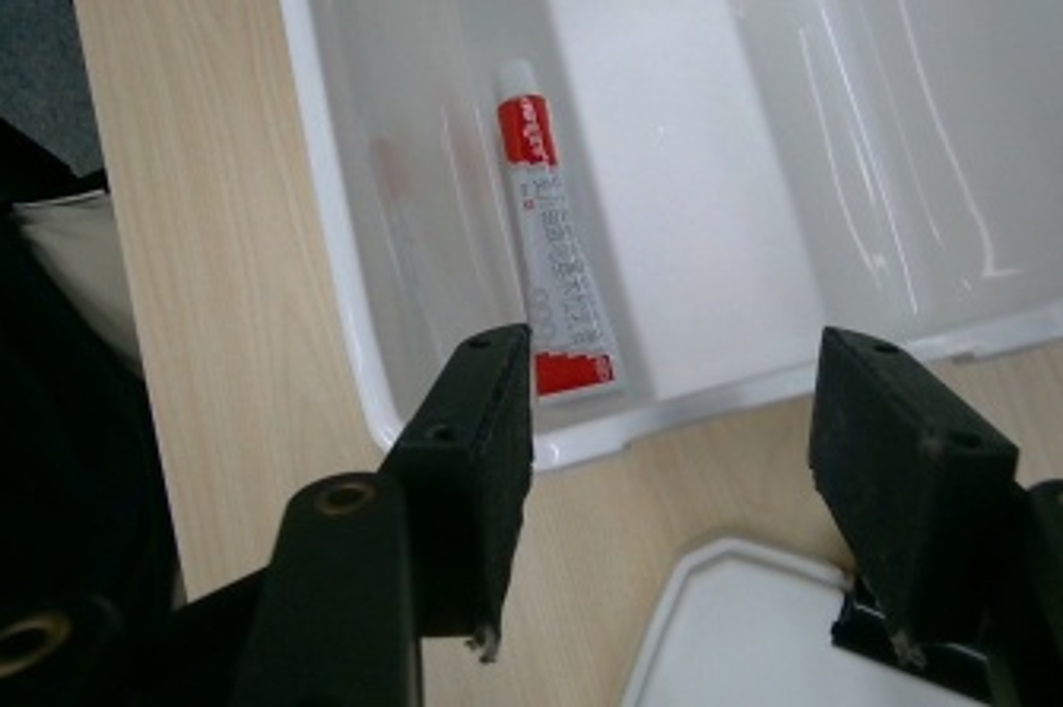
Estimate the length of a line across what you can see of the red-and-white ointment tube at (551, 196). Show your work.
True size ≈ 12.6 cm
Opposite edges: (535, 80), (580, 394)
Size in pixels = √((580 − 535)² + (394 − 80)²) = 317 px
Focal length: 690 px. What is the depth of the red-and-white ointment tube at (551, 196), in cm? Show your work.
Depth = focal length × true size ÷ size in pixels = 690 × 12.6 ÷ 317 = 27.4 cm
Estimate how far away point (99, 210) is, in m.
0.395
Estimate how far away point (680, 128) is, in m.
0.282
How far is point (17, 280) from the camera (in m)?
0.368
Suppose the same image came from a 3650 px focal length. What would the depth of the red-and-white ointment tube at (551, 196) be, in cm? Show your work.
Depth = focal length × true size ÷ size in pixels = 3650 × 12.6 ÷ 317 = 145.1 cm
